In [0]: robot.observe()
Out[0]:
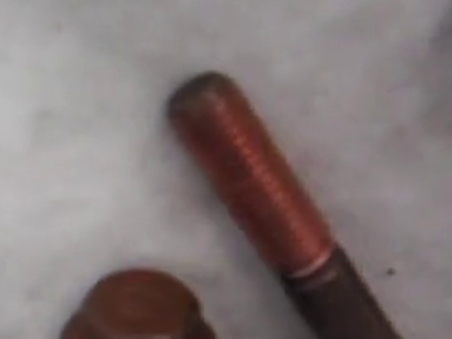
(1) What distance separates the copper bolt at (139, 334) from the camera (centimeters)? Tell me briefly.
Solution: Roughly 9.9 cm from the viewpoint.
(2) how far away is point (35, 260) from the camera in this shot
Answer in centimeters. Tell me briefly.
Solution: 11.1 cm or so.
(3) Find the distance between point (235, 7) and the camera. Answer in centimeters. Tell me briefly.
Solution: Around 10.4 cm.
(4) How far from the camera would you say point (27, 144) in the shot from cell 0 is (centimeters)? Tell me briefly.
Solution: Roughly 10.5 cm from the viewpoint.
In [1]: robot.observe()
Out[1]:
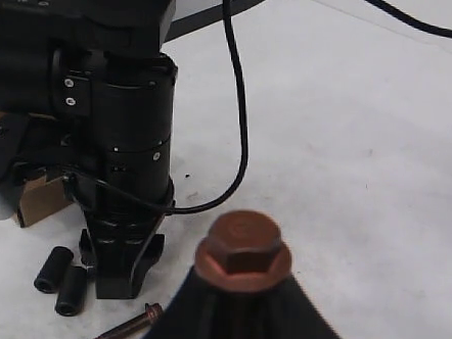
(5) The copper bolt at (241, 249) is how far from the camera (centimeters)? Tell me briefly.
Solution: Looks like 9.6 cm.
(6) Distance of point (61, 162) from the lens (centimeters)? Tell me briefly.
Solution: Close to 29.9 cm.
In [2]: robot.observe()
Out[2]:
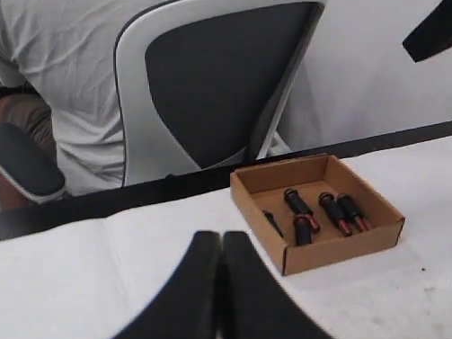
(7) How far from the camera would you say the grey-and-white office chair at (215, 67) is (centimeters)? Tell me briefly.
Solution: Around 68.7 cm.
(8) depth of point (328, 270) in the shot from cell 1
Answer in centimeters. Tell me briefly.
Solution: The depth is 42.3 cm.
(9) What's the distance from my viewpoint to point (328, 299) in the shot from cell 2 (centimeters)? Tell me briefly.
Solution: Close to 45.6 cm.
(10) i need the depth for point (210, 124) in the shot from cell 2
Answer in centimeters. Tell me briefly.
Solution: Roughly 78.0 cm.
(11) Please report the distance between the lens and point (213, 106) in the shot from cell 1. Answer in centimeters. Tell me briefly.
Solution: Approximately 60.7 cm.
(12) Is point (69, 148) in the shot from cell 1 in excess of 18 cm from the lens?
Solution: Yes
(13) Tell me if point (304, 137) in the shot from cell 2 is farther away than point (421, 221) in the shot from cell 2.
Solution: Yes
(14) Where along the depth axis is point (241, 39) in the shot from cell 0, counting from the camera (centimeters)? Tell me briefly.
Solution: Looks like 10.6 cm.
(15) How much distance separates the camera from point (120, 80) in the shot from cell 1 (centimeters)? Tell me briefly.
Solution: It's 26.7 cm away.
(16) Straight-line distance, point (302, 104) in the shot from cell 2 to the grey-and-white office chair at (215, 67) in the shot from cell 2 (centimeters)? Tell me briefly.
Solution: Roughly 80.0 cm in a straight line.
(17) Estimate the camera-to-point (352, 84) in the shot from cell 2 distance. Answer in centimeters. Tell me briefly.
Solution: Somewhere near 121.9 cm.
